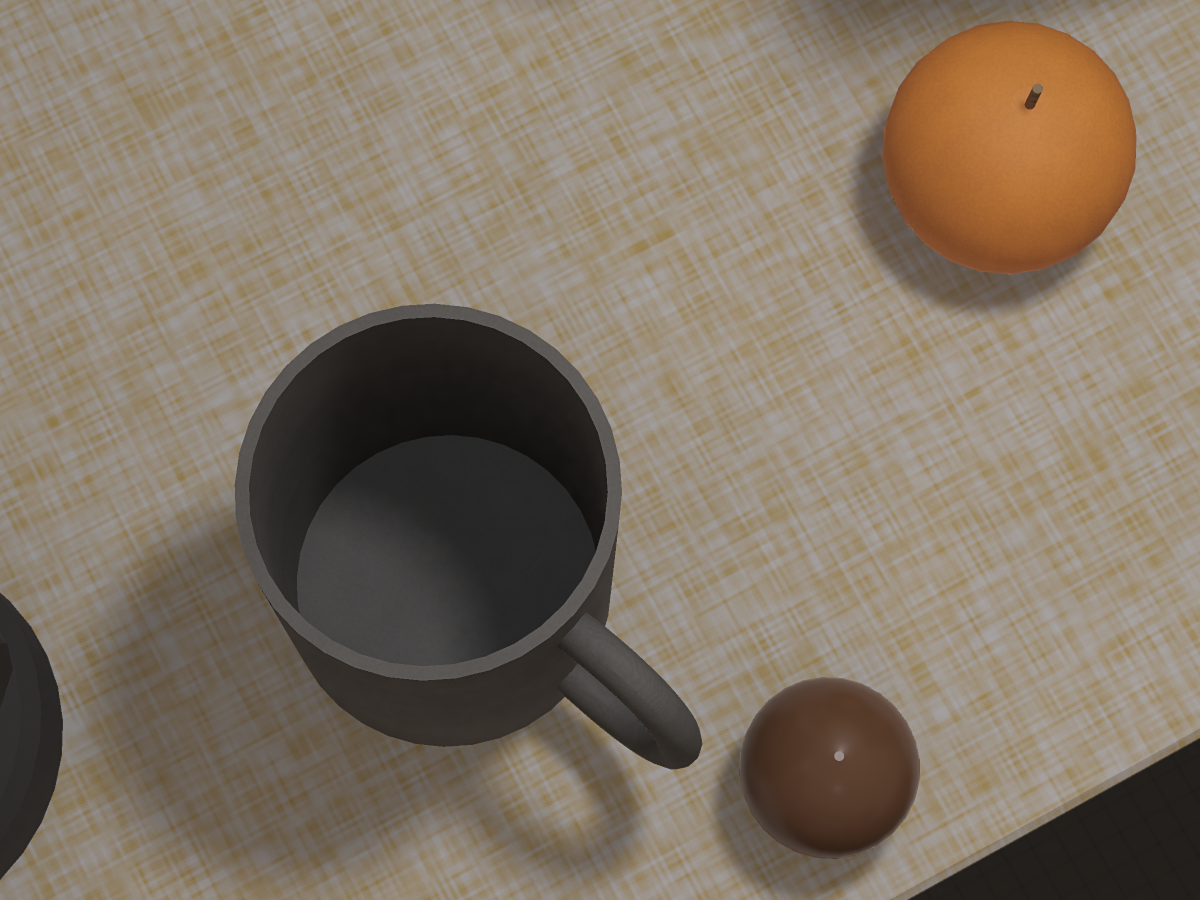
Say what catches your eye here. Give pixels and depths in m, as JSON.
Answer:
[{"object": "ball", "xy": [829, 767], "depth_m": 0.577}]

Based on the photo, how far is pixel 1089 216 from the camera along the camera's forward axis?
611 mm

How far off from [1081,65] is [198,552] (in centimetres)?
24.8

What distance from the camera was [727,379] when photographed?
0.643 meters

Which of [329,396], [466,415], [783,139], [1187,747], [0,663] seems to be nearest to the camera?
[0,663]

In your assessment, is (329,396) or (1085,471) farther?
(1085,471)

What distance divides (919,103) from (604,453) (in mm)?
141

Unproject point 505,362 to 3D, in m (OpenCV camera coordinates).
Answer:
(-0.021, -0.019, 0.558)

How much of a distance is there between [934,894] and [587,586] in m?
0.846

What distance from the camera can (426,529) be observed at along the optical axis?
0.628m

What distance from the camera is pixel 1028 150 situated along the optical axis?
0.600 metres

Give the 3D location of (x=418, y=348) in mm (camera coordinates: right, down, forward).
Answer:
(-40, -23, 558)

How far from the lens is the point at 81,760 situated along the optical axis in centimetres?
61.6

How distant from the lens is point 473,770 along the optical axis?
2.026ft

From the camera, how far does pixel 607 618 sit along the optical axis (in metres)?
0.627

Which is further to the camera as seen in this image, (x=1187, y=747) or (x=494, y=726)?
(x=1187, y=747)

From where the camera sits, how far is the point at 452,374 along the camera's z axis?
579 millimetres

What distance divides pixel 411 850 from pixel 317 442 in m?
0.105
